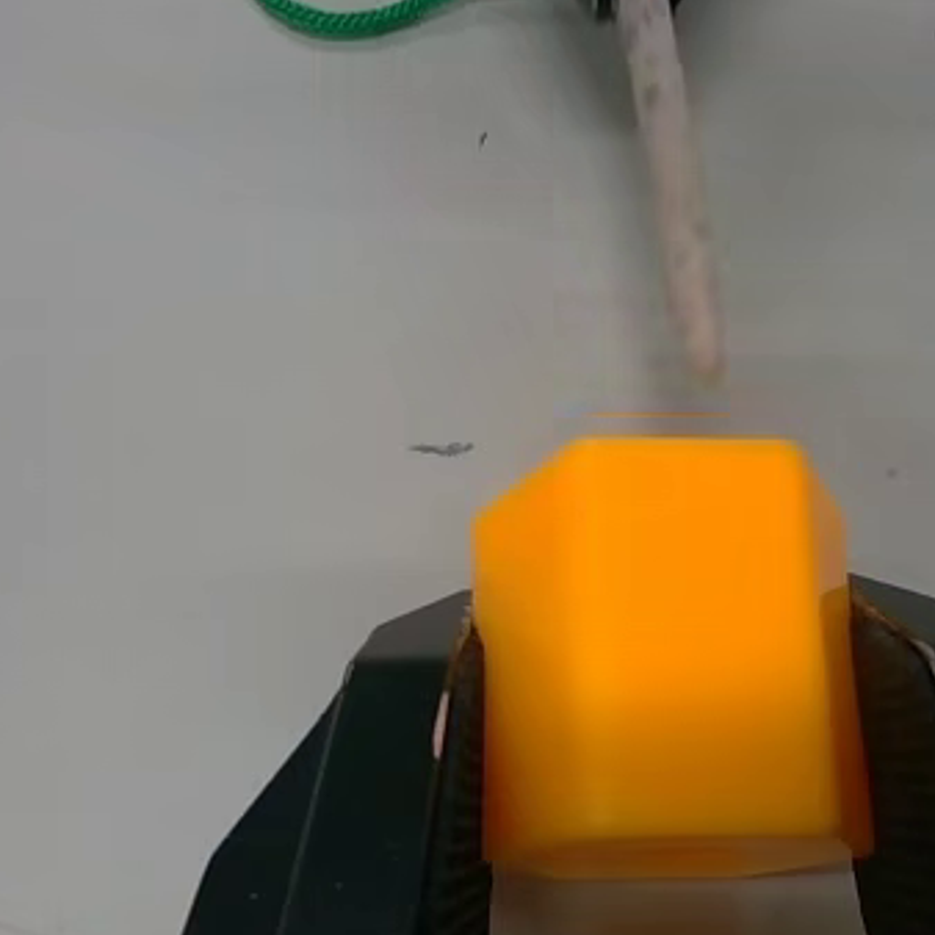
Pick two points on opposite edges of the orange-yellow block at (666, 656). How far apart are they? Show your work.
Real span ≈ 2.7 cm
Endpoints: (484, 666), (849, 648)
Span in the image = √((849 − 484)² + (666 − 648)²) = 365 px
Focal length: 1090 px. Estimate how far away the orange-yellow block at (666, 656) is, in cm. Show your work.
Distance = focal length × real span / span in the image = 1090 × 2.7 / 365 = 8.1 cm
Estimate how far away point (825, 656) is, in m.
0.078
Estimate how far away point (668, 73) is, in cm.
10.3
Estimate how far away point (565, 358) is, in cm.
11.1
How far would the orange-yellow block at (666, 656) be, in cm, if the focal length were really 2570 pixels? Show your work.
Distance = focal length × real span / span in the image = 2570 × 2.7 / 365 = 19.0 cm
